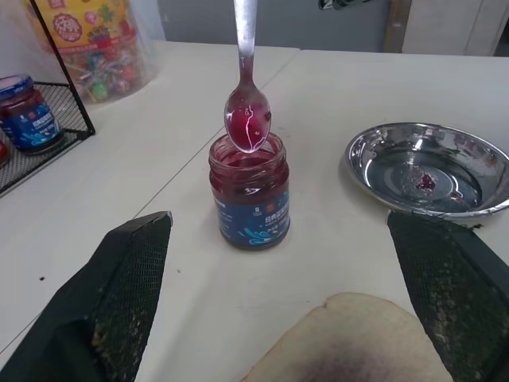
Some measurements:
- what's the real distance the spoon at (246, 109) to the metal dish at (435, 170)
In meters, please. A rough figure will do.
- 0.20 meters
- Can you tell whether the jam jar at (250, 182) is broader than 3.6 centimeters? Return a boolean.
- true
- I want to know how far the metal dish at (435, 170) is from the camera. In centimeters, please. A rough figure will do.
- 29 centimeters
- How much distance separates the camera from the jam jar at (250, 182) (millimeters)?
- 197 millimeters
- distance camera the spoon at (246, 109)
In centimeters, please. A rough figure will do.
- 18 centimeters
